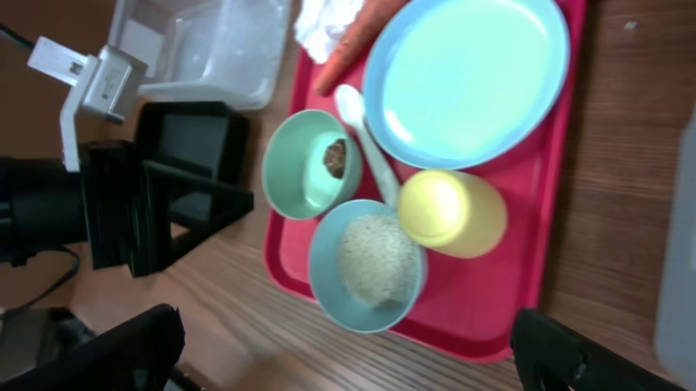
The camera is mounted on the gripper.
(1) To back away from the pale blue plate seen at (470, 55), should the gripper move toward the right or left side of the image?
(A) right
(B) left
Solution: (B)
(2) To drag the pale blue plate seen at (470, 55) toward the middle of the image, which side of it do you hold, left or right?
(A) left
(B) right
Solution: (A)
